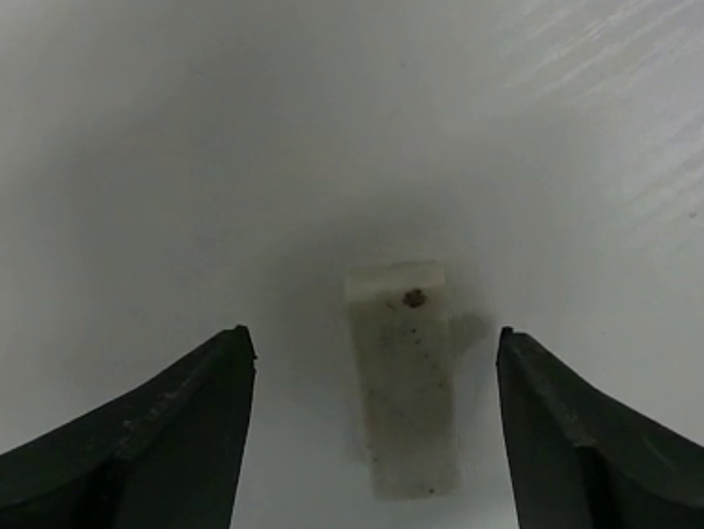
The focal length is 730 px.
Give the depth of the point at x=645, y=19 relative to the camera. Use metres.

~0.131 metres

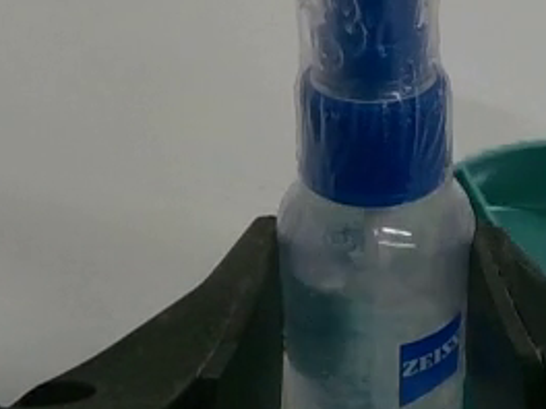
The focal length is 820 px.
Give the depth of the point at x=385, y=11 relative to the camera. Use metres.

~0.110 metres

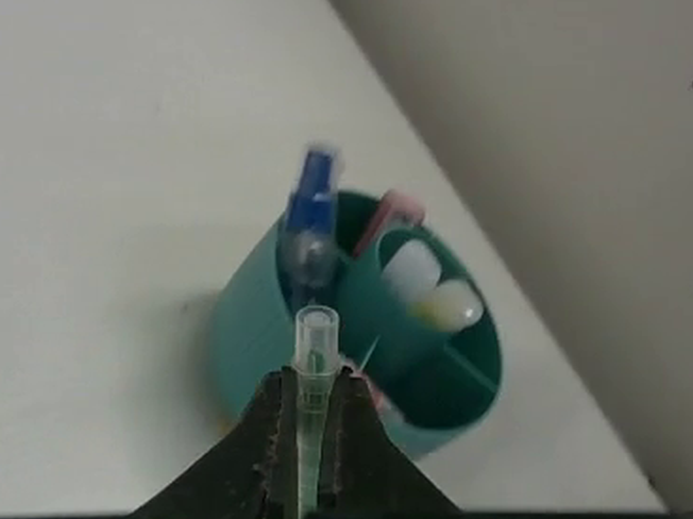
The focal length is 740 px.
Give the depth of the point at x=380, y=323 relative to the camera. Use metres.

~0.354 metres

